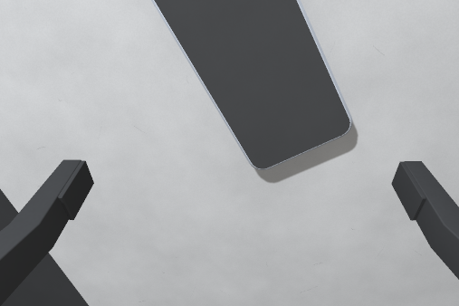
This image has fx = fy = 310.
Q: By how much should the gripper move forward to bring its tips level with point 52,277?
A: Around 2.9 inches to go.
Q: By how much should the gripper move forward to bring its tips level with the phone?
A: Around 3.8 inches to go.
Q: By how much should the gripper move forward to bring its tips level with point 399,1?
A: Around 4.1 inches to go.
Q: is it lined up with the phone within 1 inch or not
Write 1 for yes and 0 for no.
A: 1
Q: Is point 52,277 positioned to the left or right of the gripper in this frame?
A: Left, judging by the image.
